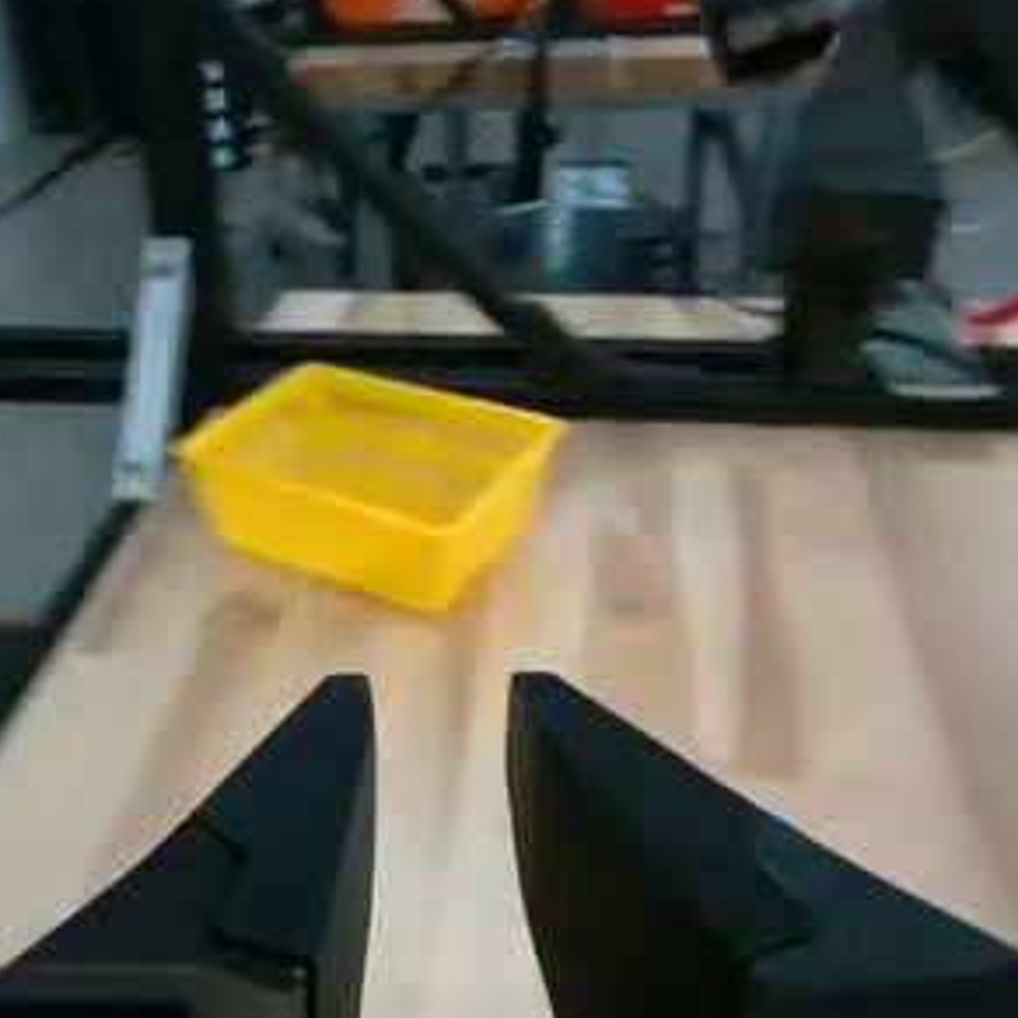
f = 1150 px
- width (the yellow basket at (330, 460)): 15.5 cm.
